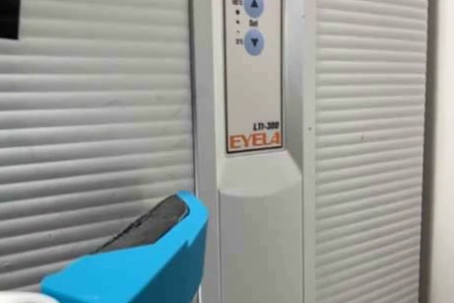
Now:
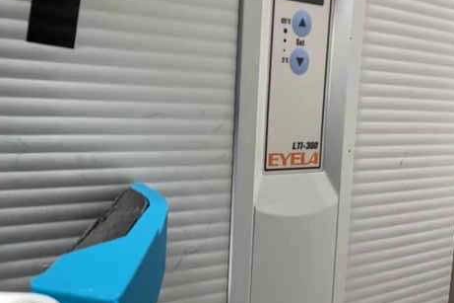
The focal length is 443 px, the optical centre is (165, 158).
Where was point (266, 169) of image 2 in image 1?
[228, 151]
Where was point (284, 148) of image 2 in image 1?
[244, 130]
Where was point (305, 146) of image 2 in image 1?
[266, 126]
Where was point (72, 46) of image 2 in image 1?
[16, 38]
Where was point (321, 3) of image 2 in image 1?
out of view
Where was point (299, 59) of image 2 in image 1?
[254, 40]
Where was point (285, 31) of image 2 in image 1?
[237, 12]
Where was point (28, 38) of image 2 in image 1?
out of view
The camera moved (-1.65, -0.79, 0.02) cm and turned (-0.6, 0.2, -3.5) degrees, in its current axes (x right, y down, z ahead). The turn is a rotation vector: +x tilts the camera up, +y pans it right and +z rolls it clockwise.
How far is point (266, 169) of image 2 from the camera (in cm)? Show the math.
Same point in image 1: (228, 151)
Lens distortion: small
Corrected for the turn = (228, 151) rotated by (0.6, -0.2, 3.5) degrees = (227, 150)
Shift in x = 227 - 266 = -39 px
Pixels from centre = 227 - 165 = 62 px
Depth = (focal length * move right - pixels from centre * move ahead) / shift = (443 * (-1.65) - 62 * 0.02) / (-39) = (-730.95 - 1.24) / (-39) = -732.19 / (-39) = 18.8 cm
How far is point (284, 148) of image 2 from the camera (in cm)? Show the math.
Same point in image 1: (244, 130)
Lens distortion: small
Corrected for the turn = (244, 130) rotated by (0.6, -0.2, 3.5) degrees = (244, 130)
Shift in x = 244 - 284 = -40 px
Pixels from centre = 244 - 165 = 79 px
Depth = (focal length * move right - pixels from centre * move ahead) / shift = (443 * (-1.65) - 79 * 0.02) / (-40) = (-730.95 - 1.58) / (-40) = -732.53 / (-40) = 18.3 cm
